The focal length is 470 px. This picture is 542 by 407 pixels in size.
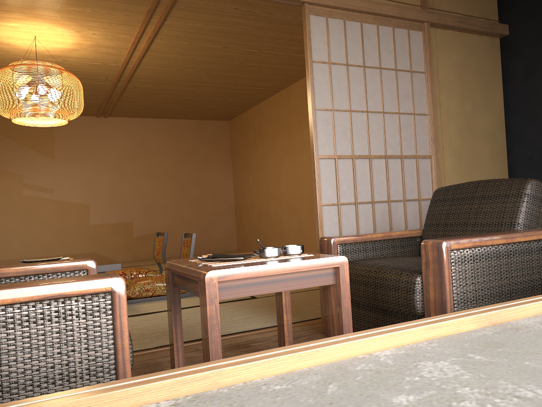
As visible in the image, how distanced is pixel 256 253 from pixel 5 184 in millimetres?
6871

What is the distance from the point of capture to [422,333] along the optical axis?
1009 millimetres

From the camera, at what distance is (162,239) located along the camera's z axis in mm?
5285

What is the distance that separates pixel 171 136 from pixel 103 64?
311cm

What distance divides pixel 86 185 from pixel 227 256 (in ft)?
22.1

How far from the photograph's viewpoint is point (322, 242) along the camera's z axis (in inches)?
97.6

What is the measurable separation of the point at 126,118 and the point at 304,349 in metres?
7.93

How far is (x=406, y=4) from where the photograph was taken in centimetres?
329

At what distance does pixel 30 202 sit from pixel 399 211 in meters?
5.97

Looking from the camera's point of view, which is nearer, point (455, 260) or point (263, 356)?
point (263, 356)

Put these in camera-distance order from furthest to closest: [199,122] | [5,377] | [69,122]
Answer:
[199,122] > [69,122] > [5,377]

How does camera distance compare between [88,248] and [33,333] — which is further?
[88,248]

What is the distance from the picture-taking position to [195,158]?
8.67 meters

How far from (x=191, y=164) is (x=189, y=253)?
183 inches

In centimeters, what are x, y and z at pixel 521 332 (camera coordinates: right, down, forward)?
(55, 26, 103)

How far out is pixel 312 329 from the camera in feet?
8.73

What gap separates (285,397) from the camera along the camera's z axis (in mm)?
740

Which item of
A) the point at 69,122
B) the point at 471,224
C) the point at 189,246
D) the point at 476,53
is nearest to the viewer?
the point at 471,224

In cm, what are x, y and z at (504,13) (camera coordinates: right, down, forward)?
(198, -169, 399)

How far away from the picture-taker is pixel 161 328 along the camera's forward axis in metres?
2.90

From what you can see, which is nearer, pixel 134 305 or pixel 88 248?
pixel 134 305

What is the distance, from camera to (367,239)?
2499 millimetres

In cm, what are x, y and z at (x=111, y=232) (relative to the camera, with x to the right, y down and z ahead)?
(-271, 33, 799)
